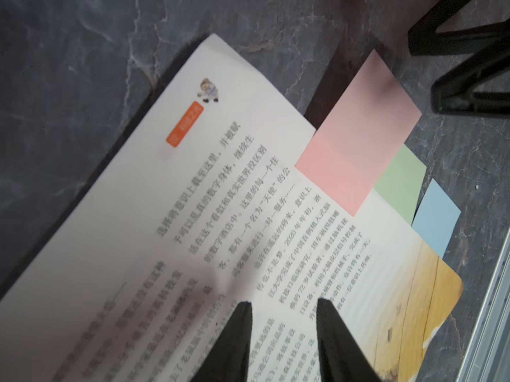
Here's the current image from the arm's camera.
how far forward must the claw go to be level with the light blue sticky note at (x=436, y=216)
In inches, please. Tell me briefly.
Still 4 inches.
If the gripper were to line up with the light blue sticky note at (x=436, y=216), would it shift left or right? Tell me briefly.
The light blue sticky note at (x=436, y=216)? right.
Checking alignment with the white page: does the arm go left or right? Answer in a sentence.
Pretty sure it's left.
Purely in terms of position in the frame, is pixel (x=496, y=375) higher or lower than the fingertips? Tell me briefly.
Pixel (x=496, y=375) is lower in the frame.
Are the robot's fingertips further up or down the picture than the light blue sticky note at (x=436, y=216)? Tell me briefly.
The robot's fingertips are further down in the picture.
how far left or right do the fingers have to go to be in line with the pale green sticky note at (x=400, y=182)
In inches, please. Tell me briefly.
About 3 inches right.
